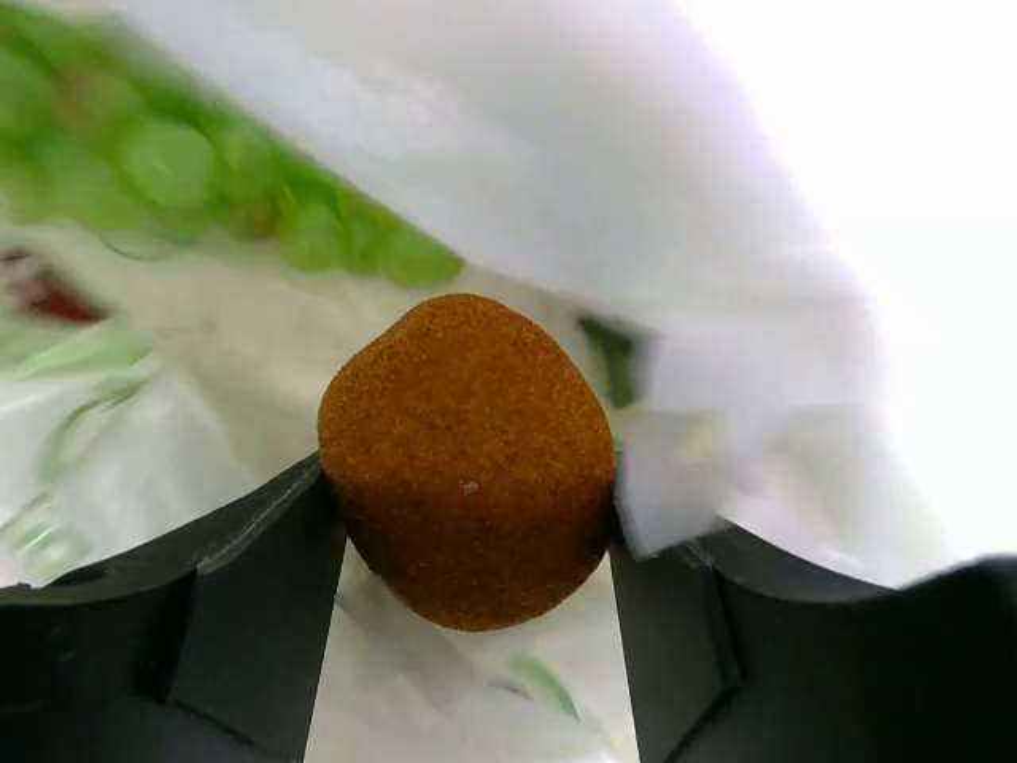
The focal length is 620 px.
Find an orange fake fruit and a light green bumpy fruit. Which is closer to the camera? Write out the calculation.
Orange fake fruit: pixel (466, 458), depth ≈ 10.4 cm
Light green bumpy fruit: pixel (159, 158), depth ≈ 13.3 cm
Compare the depths: 10.4 < 13.3
Closer to the camera: orange fake fruit
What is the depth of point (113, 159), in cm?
13.4
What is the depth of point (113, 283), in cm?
14.0
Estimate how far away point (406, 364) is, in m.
0.11
